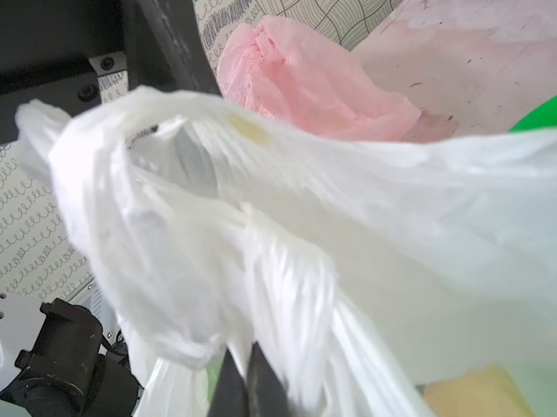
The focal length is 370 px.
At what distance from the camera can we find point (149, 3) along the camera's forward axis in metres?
0.10

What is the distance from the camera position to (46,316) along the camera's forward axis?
14.32 inches

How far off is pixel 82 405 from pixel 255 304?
1.223ft

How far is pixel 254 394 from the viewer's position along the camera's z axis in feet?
0.26

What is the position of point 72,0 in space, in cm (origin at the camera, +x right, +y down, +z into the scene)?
(-6.8, -6.4, 10.8)

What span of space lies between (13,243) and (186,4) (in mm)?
668

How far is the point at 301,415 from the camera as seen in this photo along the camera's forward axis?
3.12 inches

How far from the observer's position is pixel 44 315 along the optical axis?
0.36 metres

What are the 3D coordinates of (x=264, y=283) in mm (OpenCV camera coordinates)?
(-4, 15, 85)

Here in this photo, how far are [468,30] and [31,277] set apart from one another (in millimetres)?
779

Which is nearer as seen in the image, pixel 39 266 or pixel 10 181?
pixel 10 181

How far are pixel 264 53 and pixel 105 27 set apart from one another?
0.28 metres

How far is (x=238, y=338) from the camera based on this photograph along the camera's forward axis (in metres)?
0.09

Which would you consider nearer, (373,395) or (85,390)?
(373,395)

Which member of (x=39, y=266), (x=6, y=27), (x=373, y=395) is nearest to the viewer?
(x=373, y=395)

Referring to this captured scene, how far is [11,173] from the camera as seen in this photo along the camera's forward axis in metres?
0.55

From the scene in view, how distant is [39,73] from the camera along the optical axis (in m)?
0.12

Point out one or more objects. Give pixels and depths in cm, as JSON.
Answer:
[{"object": "pink bag", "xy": [308, 82], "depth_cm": 36.2}]
